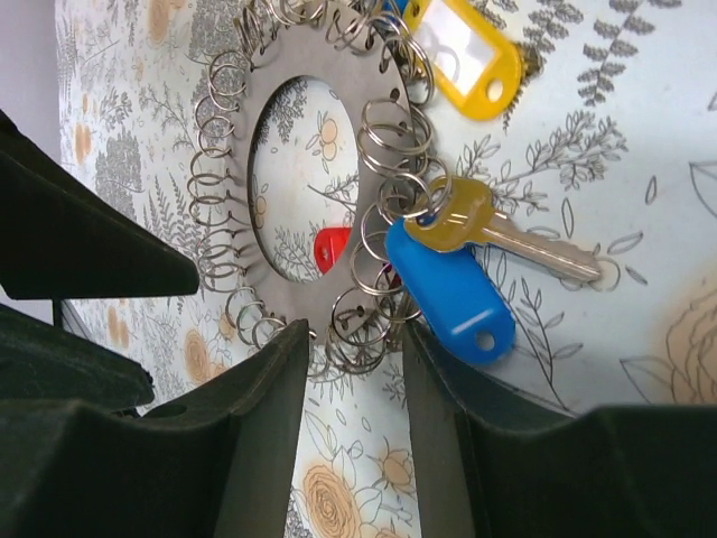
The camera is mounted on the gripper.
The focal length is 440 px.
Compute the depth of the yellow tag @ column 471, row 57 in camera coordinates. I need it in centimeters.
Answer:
12.6
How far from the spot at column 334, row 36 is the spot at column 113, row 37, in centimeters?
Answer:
31.3
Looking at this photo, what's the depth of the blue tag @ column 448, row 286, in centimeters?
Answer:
12.7
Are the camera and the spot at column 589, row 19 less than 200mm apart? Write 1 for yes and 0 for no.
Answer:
1
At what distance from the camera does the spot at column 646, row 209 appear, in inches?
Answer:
3.9
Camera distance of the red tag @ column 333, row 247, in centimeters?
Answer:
17.6
